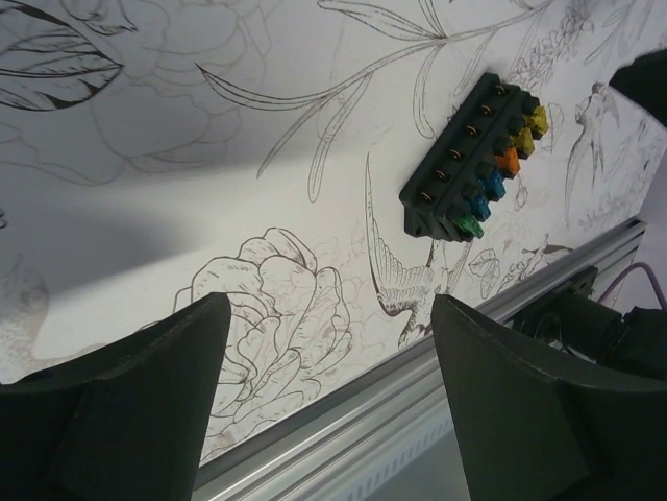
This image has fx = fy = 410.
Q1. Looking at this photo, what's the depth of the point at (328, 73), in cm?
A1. That's 17.5cm.

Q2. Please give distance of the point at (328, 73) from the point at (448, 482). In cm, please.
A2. Around 51.9cm, point to point.

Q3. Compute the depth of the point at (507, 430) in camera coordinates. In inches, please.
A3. The camera is 3.3in from the point at (507, 430).

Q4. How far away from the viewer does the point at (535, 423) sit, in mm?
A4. 72mm, roughly.

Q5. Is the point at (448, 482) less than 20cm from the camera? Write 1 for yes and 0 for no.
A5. 0

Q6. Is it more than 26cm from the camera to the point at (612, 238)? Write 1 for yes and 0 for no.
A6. 1

